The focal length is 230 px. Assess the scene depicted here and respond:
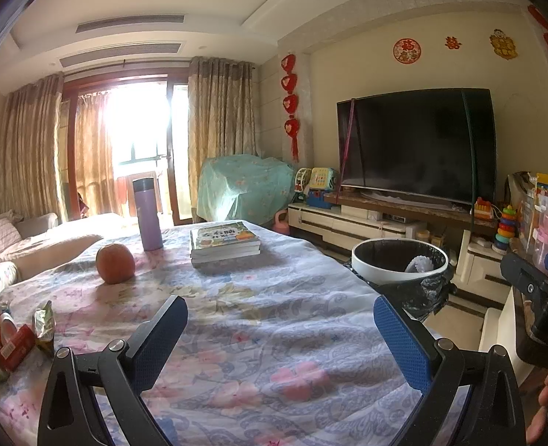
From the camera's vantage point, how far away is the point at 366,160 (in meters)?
1.506

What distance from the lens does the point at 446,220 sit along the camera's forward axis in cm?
94.9

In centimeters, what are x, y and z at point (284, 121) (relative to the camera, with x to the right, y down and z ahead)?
(11.1, -108.8, 228.5)

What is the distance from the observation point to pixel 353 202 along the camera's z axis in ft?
4.810

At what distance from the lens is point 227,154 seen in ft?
8.735

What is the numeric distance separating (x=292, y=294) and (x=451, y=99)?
54.24 inches

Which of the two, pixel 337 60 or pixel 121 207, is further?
pixel 121 207

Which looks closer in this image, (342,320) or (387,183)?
(342,320)

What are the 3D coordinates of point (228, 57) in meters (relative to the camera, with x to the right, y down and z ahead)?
(-0.585, -2.076, 2.263)

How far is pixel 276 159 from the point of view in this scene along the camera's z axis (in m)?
2.409

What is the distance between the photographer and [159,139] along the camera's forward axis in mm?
3244

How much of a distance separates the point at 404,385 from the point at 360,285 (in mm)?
187

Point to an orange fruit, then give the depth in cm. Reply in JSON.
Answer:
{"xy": [114, 262], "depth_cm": 36.8}

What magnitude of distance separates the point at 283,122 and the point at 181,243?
2210 mm

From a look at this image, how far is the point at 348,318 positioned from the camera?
0.835 ft

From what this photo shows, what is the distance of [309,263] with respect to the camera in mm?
417

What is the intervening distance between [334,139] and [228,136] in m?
1.341

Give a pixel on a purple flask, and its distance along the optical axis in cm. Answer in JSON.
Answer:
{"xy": [146, 214], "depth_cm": 53.2}

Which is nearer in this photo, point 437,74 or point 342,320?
point 342,320
